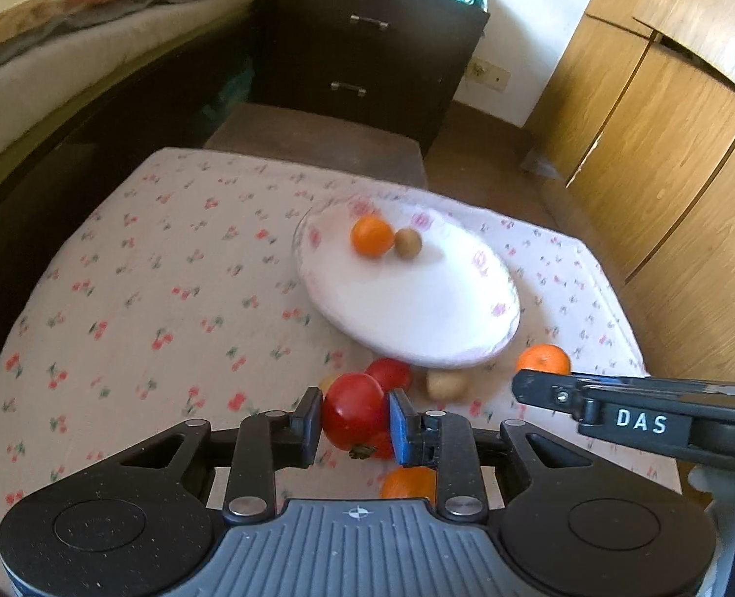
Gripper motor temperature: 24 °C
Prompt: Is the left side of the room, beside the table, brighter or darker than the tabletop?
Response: The area to the left of the table is much darker than the tabletop.

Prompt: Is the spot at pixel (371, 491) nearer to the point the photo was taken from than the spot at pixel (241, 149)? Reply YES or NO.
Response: YES.

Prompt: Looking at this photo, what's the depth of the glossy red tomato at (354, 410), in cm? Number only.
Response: 13.9

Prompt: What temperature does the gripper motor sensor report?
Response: 24 °C

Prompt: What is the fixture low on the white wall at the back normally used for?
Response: It looks like a wall socket, which is used for plugging in electrical devices.

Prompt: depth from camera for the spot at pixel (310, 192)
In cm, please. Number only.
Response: 36.4

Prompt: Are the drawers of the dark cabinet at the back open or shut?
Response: The drawers of the dark cabinet are shut.

